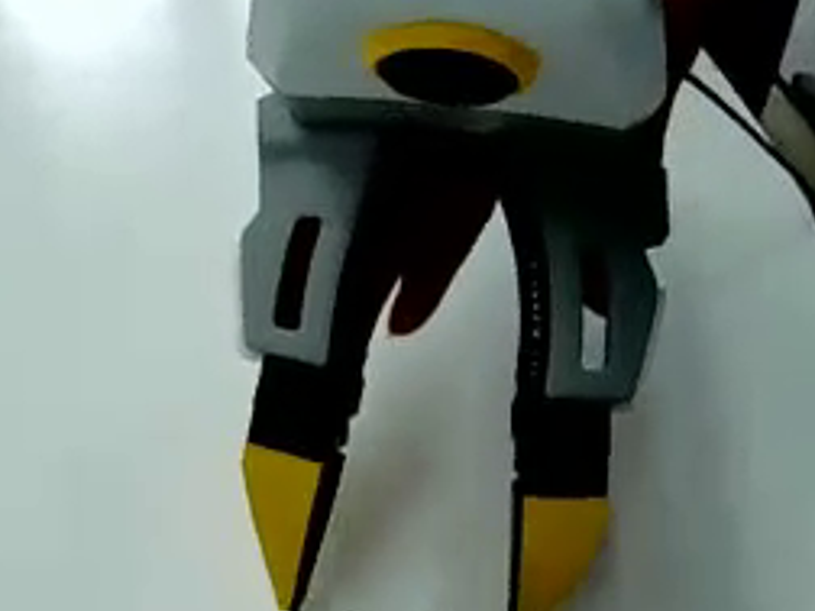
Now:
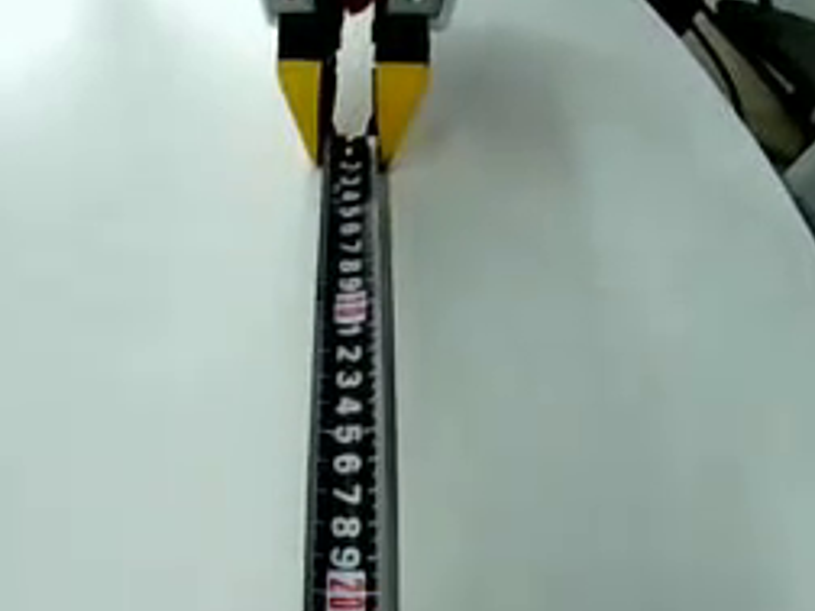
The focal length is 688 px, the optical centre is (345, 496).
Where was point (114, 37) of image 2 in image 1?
[208, 66]
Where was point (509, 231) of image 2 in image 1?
hidden
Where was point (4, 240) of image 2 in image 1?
[92, 247]
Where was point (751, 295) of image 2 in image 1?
[803, 361]
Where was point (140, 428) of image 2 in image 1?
[212, 435]
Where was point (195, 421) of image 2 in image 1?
hidden
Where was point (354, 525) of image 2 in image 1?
moved
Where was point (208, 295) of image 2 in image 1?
hidden
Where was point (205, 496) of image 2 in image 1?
hidden
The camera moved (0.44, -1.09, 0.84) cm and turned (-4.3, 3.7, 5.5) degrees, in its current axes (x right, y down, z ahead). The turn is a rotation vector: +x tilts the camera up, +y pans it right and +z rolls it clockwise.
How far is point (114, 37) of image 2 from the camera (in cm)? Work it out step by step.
Match in image 1: (208, 66)
Lens distortion: too large to triangulate
Depth ≈ 37.1 cm
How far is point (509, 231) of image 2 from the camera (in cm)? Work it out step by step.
Match in image 1: hidden, so can't triangulate
Depth ≈ 25.8 cm
